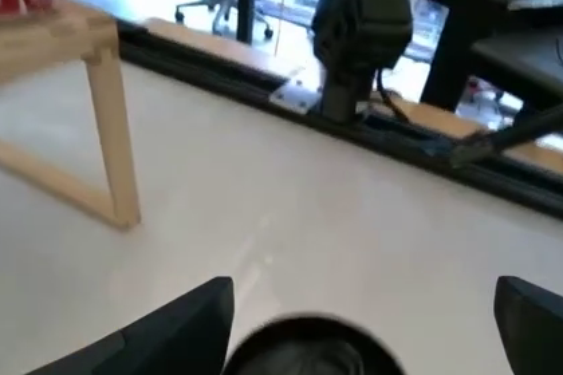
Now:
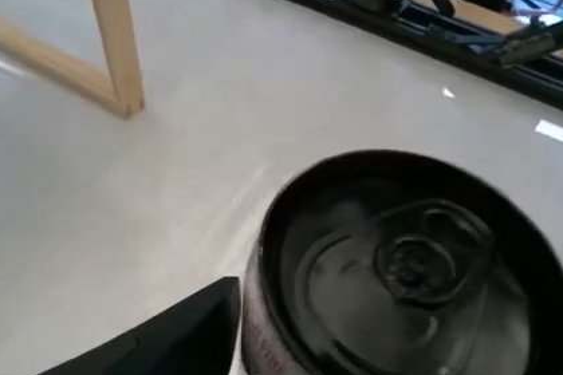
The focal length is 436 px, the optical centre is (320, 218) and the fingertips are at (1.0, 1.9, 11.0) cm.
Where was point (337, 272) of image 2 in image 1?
out of view
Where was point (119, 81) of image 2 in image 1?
[119, 199]
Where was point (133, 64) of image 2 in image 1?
[131, 185]
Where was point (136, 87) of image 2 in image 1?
[133, 205]
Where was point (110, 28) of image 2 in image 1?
[112, 153]
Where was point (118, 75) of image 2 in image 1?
[118, 194]
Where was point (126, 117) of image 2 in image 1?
[124, 230]
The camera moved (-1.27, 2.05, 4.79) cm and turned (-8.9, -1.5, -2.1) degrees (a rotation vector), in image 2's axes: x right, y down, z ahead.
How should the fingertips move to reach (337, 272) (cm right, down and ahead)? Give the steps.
Match in image 1: out of view, so can't triangulate
Depth ≈ 7.8 cm
Right of the camera = (x − centre x) × depth ÷ focal length = (337 − 320) × 7.8 ÷ 436 = 0.3 cm
Down from the camera = (y − centre y) × depth ÷ focal length = (272 − 218) × 7.8 ÷ 436 = 1.0 cm
From the fingertips = (right, down, depth) − fingertips = (0.3, 1.0, 7.8) − (1.0, 1.9, 11.0) = (-0.7, -0.9, -3.2) cm
Would closing now pinch that exact spot? no
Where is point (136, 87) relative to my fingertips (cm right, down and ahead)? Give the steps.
Match in image 1: (133, 205)
Lens distortion: small
Without the rotation = (133, 205) rotated by (8.9, 1.5, 2.1) degrees = (145, 130)
Parallax in y = 130 − 87 = 43 px
Pixels from centre = 130 − 218 = -88 px
Depth = (focal length × move down − pixels from centre × move ahead) ÷ parallax = (436 × 2.05 − (-88) × 4.79) ÷ 43 = (893.8 − (-421.52)) ÷ 43 = 1315.32 ÷ 43 = 30.6 cm
Right of the camera ≈ -13.1 cm
Down from the camera ≈ -9.3 cm
From the fingertips = (right, down, depth) − fingertips = (-13.1, -9.3, 30.6) − (1.0, 1.9, 11.0) = (-14.1, -11.2, 19.6) cm
Would closing now pinch that exact spot? no
